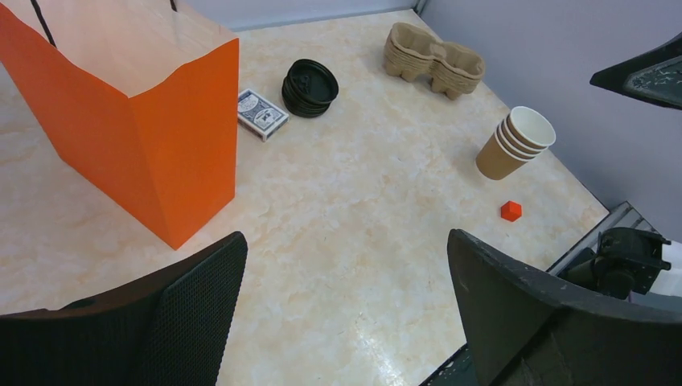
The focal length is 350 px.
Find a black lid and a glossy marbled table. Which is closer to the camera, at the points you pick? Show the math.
Black lid: pixel (310, 87), depth ≈ 61.7 cm
Glossy marbled table: pixel (353, 226), depth ≈ 54.2 cm
Comparison: 54.2 < 61.7
Closer to the camera: glossy marbled table
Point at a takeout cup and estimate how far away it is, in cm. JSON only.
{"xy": [532, 127], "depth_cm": 60.9}
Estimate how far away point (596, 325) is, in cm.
6.0
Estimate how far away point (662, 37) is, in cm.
62.1
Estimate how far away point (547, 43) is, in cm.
77.0
